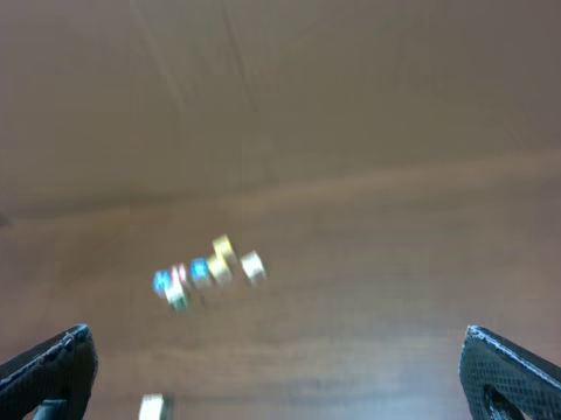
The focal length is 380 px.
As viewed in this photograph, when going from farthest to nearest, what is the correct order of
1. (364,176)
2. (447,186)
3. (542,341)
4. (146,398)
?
1. (364,176)
2. (447,186)
3. (146,398)
4. (542,341)

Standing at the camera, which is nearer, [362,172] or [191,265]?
[191,265]

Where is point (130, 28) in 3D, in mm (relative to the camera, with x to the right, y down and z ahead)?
(-253, -305, 629)

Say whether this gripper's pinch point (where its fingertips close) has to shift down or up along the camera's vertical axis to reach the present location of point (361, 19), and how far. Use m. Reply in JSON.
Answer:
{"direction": "up", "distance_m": 0.334}

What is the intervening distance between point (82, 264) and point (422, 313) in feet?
2.264

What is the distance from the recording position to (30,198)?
3.165 ft

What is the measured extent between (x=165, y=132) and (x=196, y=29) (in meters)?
0.229

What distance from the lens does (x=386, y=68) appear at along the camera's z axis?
0.644 meters

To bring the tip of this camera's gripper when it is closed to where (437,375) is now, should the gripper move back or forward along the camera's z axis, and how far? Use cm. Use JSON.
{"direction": "forward", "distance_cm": 39.4}

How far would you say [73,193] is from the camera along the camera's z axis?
0.932m

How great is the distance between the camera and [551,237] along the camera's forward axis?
1.910ft

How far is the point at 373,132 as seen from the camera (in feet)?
2.415

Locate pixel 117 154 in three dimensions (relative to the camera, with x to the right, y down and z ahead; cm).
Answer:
(-35.9, -12.2, 82.8)

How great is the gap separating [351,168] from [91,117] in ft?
1.790

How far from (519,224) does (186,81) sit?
621mm

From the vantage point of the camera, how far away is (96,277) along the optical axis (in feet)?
2.549

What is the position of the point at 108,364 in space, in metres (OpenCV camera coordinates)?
(-0.286, 0.257, 0.622)

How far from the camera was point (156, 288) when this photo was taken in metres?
0.713

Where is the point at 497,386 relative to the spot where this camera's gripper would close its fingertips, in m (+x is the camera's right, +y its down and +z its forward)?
(0.047, 0.003, -0.014)

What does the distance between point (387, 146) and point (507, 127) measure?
8.59 inches

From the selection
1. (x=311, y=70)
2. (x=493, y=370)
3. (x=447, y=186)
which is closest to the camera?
(x=493, y=370)

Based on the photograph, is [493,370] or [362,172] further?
[362,172]

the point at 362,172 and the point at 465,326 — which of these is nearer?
the point at 465,326

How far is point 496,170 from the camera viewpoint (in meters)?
0.705

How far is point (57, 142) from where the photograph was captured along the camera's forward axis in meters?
0.823

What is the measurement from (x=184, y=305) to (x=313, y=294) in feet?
0.763

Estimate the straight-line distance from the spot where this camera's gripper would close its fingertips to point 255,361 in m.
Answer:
0.509
